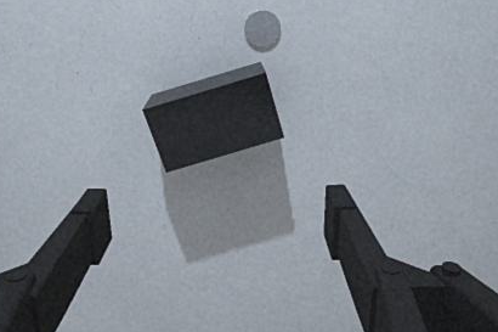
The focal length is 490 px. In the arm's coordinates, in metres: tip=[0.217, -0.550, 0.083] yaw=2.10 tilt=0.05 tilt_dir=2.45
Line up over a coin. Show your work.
Coin: at (262, 28)
Spot straight below the gripper: (218, 132)
Error right in the image ≈ 0.027 m
Error up in the image ≈ 0.052 m
Image right, in the arm's axes = (cos(yaw), sin(yaw)) = (cos(2.10), sin(2.10)) = (-0.505, 0.863)
Image up, in the arm's axes = (-sin(yaw), cos(yaw)) = (-0.863, -0.505)
Move = error right · image right + error up · image up = 0.027 · (-0.505, 0.863) + 0.052 · (-0.863, -0.505) = (-0.059, -0.003) m
New position = tip + move = (0.217, -0.550) + (-0.059, -0.003) = (0.158, -0.553) m
Length of the move = √((-0.059)² + (-0.003)²) = 0.059 m
Lined up before moving (within 0.02 m)? 0.059 ≥ 0.02, so no
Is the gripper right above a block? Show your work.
Block: at (213, 117)
Spot straight below the gripper: (218, 132)
Error right in the image ≈ -0.003 m
Error up in the image ≈ 0.010 m
Image right, in the arm's axes = (cos(yaw), sin(yaw)) = (cos(2.10), sin(2.10)) = (-0.505, 0.863)
Image up, in the arm's axes = (-sin(yaw), cos(yaw)) = (-0.863, -0.505)
Move = error right · image right + error up · image up = -0.003 · (-0.505, 0.863) + 0.010 · (-0.863, -0.505) = (-0.007, -0.008) m
New position = tip + move = (0.217, -0.550) + (-0.007, -0.008) = (0.210, -0.558) m
Length of the move = √((-0.007)² + (-0.008)²) = 0.011 m
Lined up (within 0.02 m)? 0.011 < 0.02, so yes
